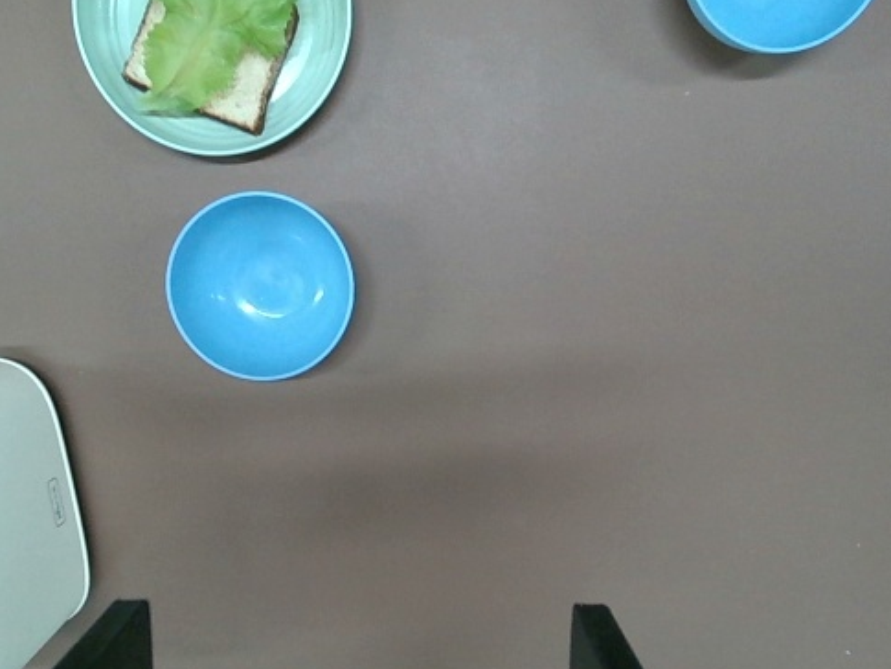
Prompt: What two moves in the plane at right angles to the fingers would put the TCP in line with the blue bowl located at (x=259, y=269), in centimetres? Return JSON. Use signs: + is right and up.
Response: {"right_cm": -10.6, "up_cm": 9.0}

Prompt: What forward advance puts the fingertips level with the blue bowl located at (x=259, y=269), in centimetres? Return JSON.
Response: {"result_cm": 39.3}

